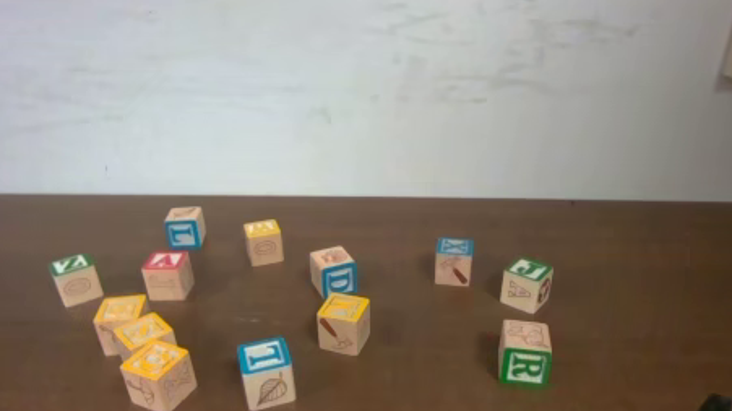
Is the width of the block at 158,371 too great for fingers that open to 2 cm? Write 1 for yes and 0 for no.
1
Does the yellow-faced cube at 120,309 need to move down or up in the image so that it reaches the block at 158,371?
down
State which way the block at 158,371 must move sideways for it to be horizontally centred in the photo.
right
